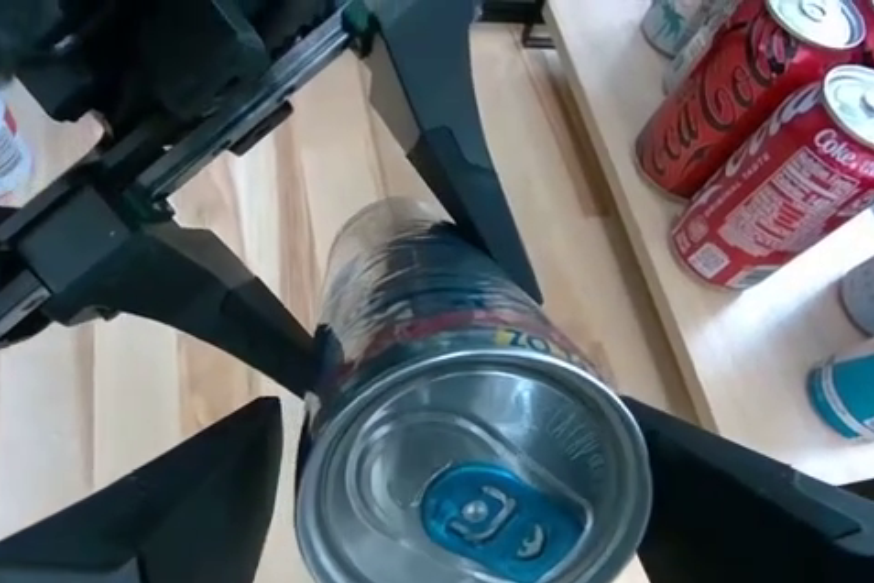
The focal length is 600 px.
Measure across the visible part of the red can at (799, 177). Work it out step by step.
Physical span ≈ 6.1 cm
Edge pixels: (764, 127), (834, 226)
Apparent span = √((834 - 764)² + (226 - 127)²) = 121 px
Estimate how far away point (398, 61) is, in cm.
12.4
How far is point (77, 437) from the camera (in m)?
0.307
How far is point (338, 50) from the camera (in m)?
0.139
